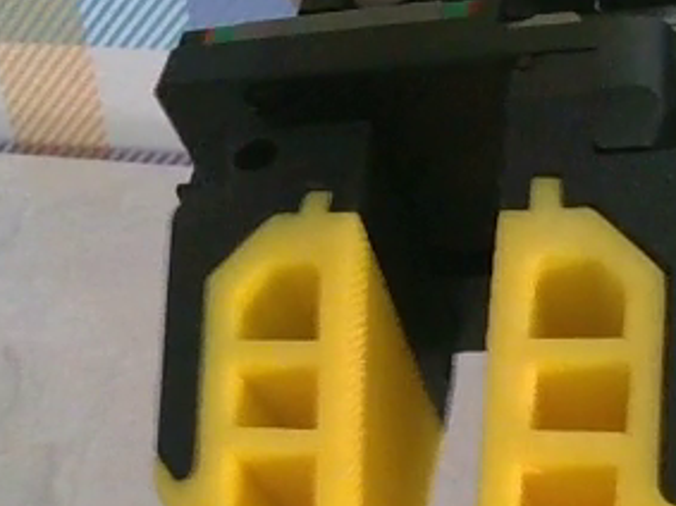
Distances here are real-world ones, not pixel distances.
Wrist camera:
Prompt: I want to know how far the spot at (536, 287) is from the spot at (357, 70). No need to be exact.
Response: Around 4 centimeters, point to point.

Prompt: Need the closer of the spot at (428, 476) and the spot at (536, 287) to the camera.
Response: The spot at (536, 287).

Prompt: Tell me how far into the scene the spot at (357, 70) sits, measured from the camera. No need to be exact.
Response: Approximately 12 centimeters.

Prompt: Between the spot at (450, 201) and the spot at (428, 476), what's the distance? No need to be exact.
Response: I'd say 4 centimeters.

Prompt: the spot at (216, 304) further from lens than the spot at (450, 201)
Response: No.

Prompt: How far is it from the spot at (237, 99) over to the spot at (216, 304)? No need to be exact.
Response: Just about 3 centimeters.

Prompt: The spot at (407, 79) — depth? No need to be exact.
Response: 12 centimeters or so.

